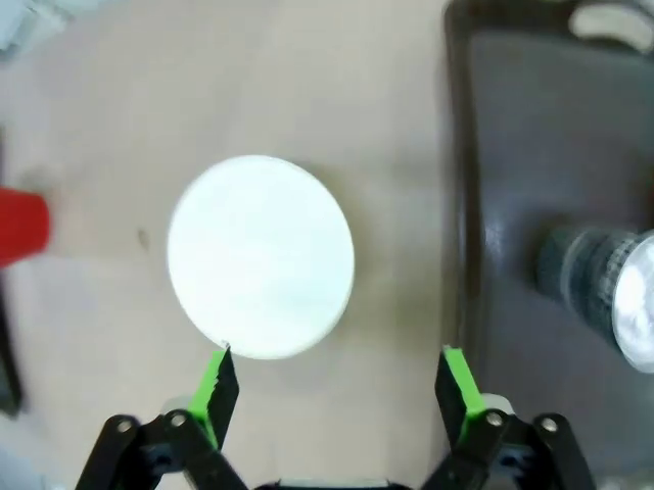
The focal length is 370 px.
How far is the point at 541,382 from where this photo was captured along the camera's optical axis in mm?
220

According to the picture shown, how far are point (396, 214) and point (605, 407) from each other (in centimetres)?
22.5

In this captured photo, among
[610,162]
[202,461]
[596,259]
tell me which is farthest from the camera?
[610,162]

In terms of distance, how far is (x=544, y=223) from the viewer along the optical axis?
0.210 m

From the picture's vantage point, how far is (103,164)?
10.85 inches

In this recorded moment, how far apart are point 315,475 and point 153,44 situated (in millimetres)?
386

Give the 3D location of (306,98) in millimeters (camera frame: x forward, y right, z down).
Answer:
(237, -15, -105)

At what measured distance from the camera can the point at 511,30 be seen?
19.6 centimetres

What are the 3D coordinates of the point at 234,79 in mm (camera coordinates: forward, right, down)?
(245, -68, -127)

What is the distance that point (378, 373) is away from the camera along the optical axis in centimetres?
24.8

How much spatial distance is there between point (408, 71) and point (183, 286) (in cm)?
19.9

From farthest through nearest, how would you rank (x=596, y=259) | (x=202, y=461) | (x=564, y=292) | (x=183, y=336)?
(x=183, y=336) > (x=564, y=292) > (x=596, y=259) > (x=202, y=461)

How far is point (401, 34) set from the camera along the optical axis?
219 mm

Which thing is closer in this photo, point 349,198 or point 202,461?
point 202,461

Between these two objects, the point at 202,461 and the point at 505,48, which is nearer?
the point at 202,461

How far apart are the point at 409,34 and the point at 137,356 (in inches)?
13.26

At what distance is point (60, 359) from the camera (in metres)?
0.317

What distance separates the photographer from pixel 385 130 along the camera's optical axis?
0.752ft

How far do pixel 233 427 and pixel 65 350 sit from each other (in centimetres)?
20.6

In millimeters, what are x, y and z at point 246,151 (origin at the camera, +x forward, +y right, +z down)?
(249, -57, -71)

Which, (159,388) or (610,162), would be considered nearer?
(610,162)

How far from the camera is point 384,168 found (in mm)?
232

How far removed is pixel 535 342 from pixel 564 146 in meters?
0.132
